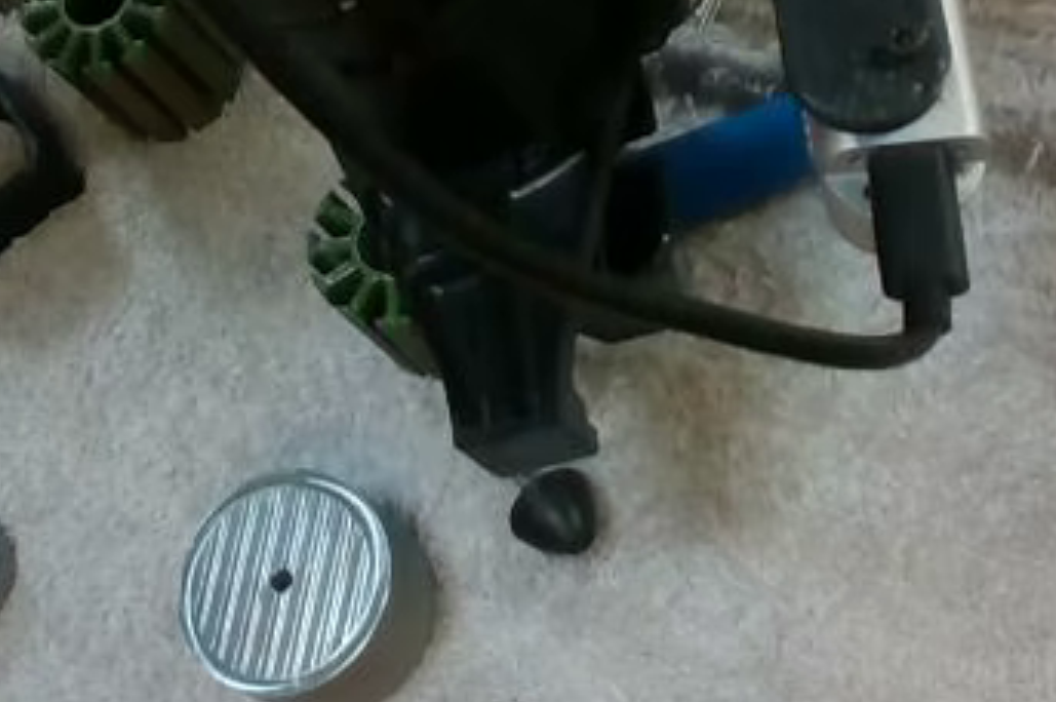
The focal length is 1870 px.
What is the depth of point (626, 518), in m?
0.41
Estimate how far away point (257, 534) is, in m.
0.40
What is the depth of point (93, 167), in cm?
47.8
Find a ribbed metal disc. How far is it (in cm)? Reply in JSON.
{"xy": [284, 598], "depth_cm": 39.5}
